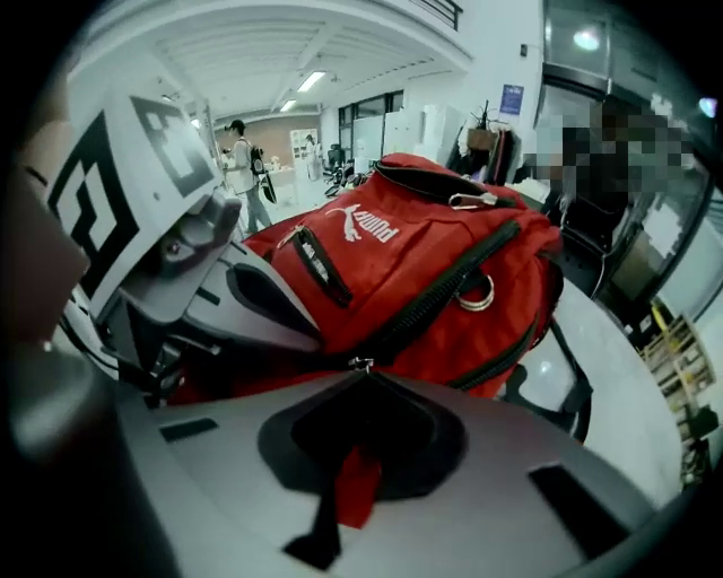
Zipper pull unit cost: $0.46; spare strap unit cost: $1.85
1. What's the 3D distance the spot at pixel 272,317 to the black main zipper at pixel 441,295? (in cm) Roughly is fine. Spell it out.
Eleven centimetres
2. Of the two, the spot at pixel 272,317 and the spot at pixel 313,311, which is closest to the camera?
The spot at pixel 272,317
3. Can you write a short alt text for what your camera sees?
A fisheye view of a gripper working at a red bag on a white table in a large indoor room.
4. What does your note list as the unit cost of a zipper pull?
$0.46
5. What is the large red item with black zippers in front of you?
A backpack
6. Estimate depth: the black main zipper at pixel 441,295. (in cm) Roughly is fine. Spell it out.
Ten centimetres
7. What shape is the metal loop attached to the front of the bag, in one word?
Ring
